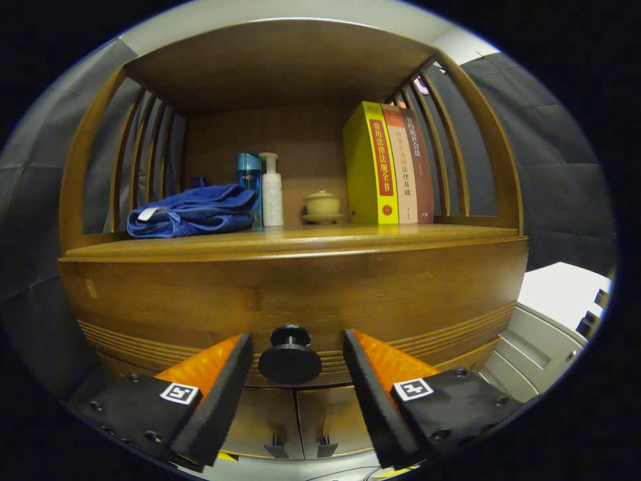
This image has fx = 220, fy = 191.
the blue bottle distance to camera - 45 cm
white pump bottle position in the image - (272, 190)
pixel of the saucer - (323, 218)
